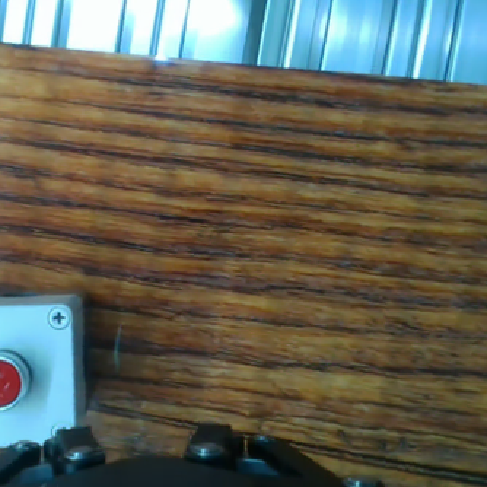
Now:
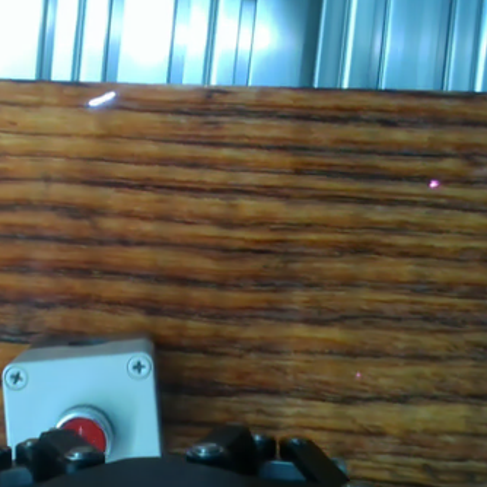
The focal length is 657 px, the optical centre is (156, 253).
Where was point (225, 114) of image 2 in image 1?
[169, 86]
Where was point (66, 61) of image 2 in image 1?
[18, 24]
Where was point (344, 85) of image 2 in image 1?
[286, 64]
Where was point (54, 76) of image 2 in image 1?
[6, 38]
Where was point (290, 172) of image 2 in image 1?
[229, 146]
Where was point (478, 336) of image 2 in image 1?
[397, 312]
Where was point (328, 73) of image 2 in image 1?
[271, 52]
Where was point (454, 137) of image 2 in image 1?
[388, 121]
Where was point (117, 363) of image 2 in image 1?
[38, 313]
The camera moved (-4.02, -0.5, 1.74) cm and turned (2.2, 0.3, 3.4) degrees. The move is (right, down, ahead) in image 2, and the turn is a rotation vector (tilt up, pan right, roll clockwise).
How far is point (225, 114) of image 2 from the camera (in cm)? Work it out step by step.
Match in image 1: (169, 86)
Lens distortion: small
Without the rotation = (169, 86) rotated by (-2.2, -0.3, -3.4) degrees = (156, 112)
Shift in x = 156 - 225 = -69 px
Pixels from centre = 156 - 156 = 0 px
Depth = (focal length · move right - pixels from centre · move ahead) / shift = (657 · (-4.02) - 0 · 1.74) / (-69) = (-2641.14 - 0) / (-69) = -2641.14 / (-69) = 38.3 cm
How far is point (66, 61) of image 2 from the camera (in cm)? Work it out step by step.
Match in image 1: (18, 24)
Lens distortion: small
Without the rotation = (18, 24) rotated by (-2.2, -0.3, -3.4) degrees = (4, 60)
Shift in x = 4 - 66 = -62 px
Pixels from centre = 4 - 156 = -152 px
Depth = (focal length · move right - pixels from centre · move ahead) / shift = (657 · (-4.02) - (-152) · 1.74) / (-62) = (-2641.14 - (-264.48)) / (-62) = -2376.66 / (-62) = 38.3 cm
